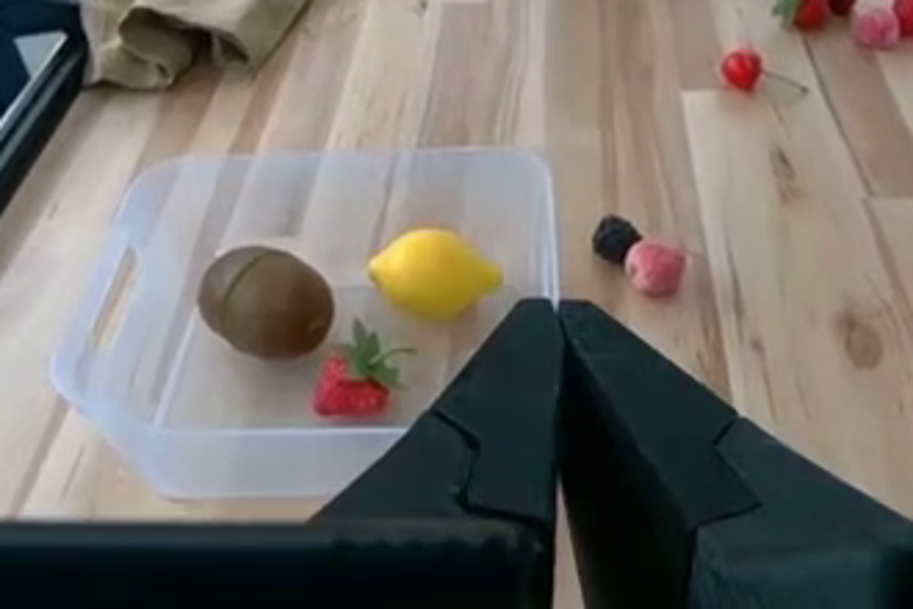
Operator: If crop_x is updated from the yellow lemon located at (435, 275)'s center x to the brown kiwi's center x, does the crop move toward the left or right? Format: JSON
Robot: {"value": "left"}
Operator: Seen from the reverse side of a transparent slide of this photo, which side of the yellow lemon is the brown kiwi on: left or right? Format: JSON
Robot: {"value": "right"}
